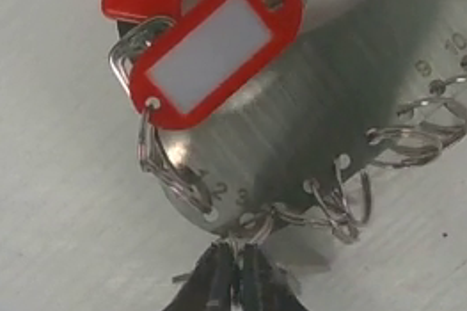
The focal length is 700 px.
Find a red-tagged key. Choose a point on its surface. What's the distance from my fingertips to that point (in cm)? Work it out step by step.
Where the fingertips would meet: at (235, 262), depth ≈ 14.9 cm
Red-tagged key: at (249, 18), depth ≈ 17.2 cm
Forward = object depth - fingertip depth = 17.2 - 14.9 = 2.3 cm
Right of the fingertips ≈ 0.3 cm
Down from the fingertips ≈ -5.7 cm
Straight-line distance = √(forward² + right² + down²) = √(2.3² + 0.3² + (-5.7)²) = 6.2 cm
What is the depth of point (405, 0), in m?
0.181
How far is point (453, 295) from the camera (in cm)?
20.1
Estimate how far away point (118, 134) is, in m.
0.191
